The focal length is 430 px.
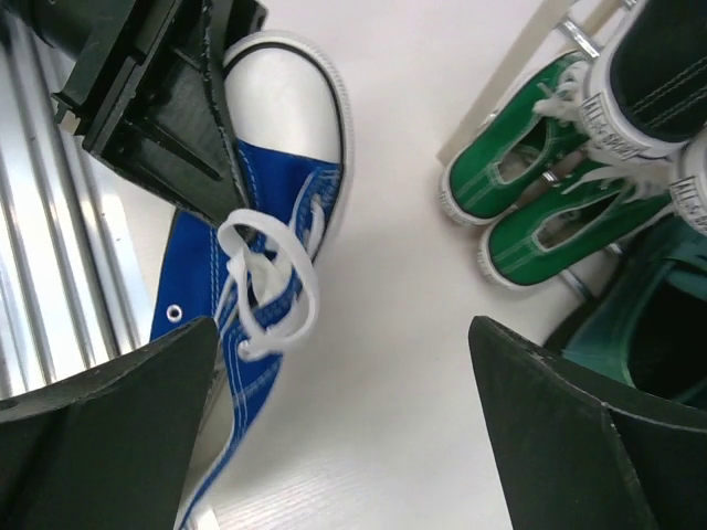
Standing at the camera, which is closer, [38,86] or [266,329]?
[266,329]

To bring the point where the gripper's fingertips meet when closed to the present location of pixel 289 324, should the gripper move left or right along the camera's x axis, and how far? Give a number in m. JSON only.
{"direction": "left", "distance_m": 0.023}

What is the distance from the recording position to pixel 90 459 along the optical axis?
0.076 m

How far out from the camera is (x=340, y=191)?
0.678 feet

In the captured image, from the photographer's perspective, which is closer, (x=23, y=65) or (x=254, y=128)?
(x=254, y=128)

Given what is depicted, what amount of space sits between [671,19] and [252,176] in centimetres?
21.7

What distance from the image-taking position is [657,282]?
0.343m

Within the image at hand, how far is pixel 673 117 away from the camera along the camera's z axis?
0.206 metres

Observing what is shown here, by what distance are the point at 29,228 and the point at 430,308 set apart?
0.353m

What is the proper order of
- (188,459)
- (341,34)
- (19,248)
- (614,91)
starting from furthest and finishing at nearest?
(341,34) > (19,248) > (614,91) > (188,459)

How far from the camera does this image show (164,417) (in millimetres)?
106

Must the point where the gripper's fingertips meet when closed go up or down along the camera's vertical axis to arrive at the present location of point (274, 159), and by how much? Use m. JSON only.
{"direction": "up", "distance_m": 0.069}

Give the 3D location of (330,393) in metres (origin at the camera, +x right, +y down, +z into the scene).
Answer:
(-0.019, 0.106, 0.368)

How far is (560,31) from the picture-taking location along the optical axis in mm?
274

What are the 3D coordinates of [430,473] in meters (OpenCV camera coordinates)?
(0.065, 0.174, 0.366)

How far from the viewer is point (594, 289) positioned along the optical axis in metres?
0.425

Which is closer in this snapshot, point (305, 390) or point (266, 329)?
point (266, 329)

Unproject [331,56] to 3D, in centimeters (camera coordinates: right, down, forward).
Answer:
(-2.3, -22.3, 45.3)

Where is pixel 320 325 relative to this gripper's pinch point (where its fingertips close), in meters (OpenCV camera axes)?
(-0.025, 0.029, 0.232)

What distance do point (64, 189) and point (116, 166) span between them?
228mm

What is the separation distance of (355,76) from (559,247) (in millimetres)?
269

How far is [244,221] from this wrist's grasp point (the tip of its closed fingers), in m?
0.063

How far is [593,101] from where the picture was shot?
0.227 metres

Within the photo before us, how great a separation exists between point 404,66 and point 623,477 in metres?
0.471

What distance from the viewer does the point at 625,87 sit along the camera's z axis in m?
0.212

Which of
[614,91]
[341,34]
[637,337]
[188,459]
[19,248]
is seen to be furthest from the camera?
[341,34]

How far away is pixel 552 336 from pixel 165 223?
0.369 metres
